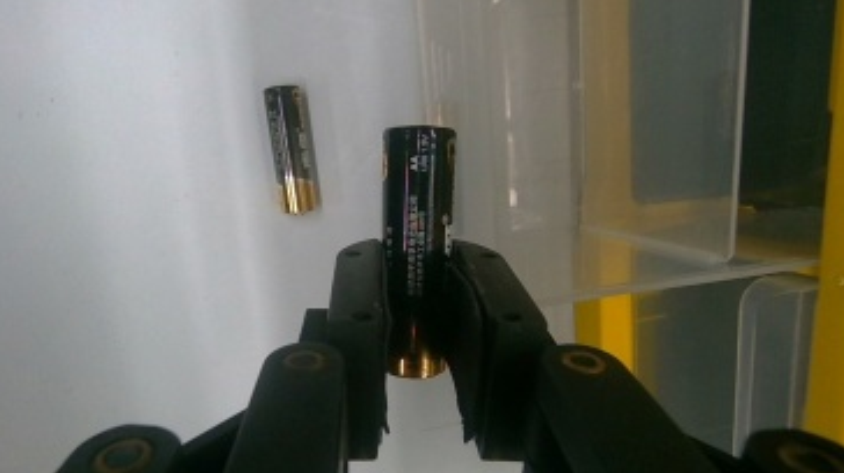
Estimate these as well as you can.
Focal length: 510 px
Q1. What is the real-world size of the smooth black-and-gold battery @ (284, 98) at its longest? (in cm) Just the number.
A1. 4.7

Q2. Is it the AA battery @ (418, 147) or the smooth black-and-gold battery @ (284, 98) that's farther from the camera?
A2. smooth black-and-gold battery

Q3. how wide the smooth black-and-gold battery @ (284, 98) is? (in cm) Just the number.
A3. 1.5

